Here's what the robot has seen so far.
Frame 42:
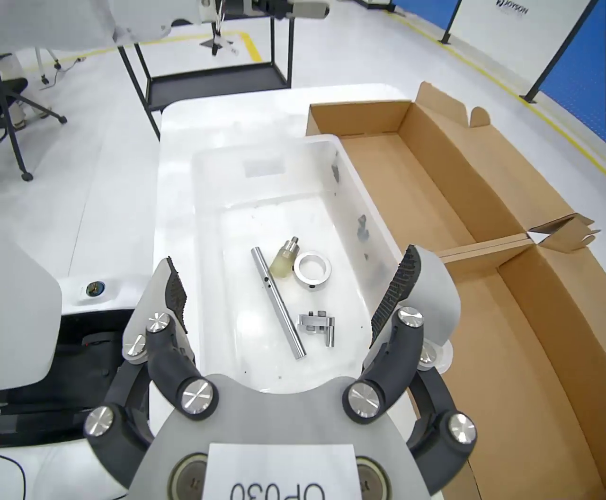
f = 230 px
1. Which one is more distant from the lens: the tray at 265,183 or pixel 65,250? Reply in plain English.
Depth comparison of the tray at 265,183 and pixel 65,250: the farther is pixel 65,250.
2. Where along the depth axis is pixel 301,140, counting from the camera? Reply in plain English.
The z-distance from the camera to pixel 301,140 is 12.5 inches.
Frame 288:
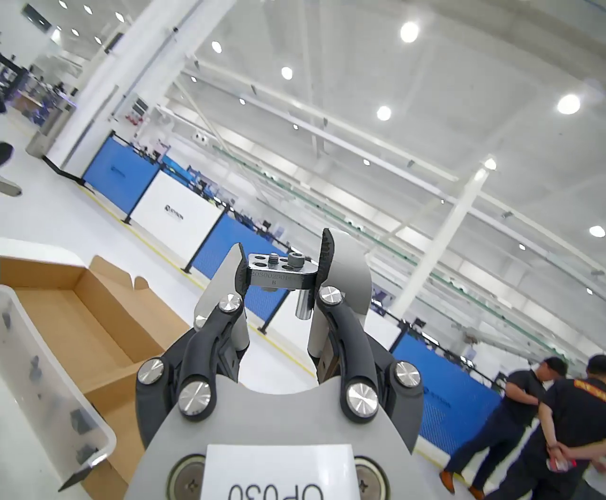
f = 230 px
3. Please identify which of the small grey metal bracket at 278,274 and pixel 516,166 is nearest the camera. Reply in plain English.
Comparing how far the small grey metal bracket at 278,274 and pixel 516,166 are from the camera, the nearer is the small grey metal bracket at 278,274.
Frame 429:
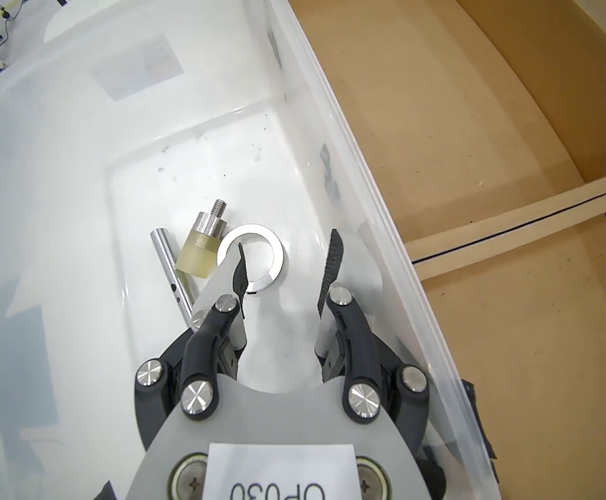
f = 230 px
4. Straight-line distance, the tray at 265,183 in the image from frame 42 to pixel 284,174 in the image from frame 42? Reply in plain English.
From the tray at 265,183 in the image from frame 42 to pixel 284,174 in the image from frame 42 it is 1.3 inches.
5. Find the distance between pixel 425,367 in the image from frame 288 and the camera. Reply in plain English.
Measured from the camera, pixel 425,367 in the image from frame 288 is 101.4 inches away.
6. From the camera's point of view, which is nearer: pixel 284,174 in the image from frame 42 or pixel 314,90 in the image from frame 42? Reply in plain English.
Weighing pixel 284,174 in the image from frame 42 against pixel 314,90 in the image from frame 42 for camera distance, the nearer is pixel 284,174 in the image from frame 42.
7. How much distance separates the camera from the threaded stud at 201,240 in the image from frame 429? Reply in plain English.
Relative to the camera, the threaded stud at 201,240 in the image from frame 429 sits at a depth of 6.6 inches.
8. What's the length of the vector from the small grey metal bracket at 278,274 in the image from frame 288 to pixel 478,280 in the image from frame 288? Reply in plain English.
The distance separating the small grey metal bracket at 278,274 in the image from frame 288 and pixel 478,280 in the image from frame 288 is roughly 222.8 inches.
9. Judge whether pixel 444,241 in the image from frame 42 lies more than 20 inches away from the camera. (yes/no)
no
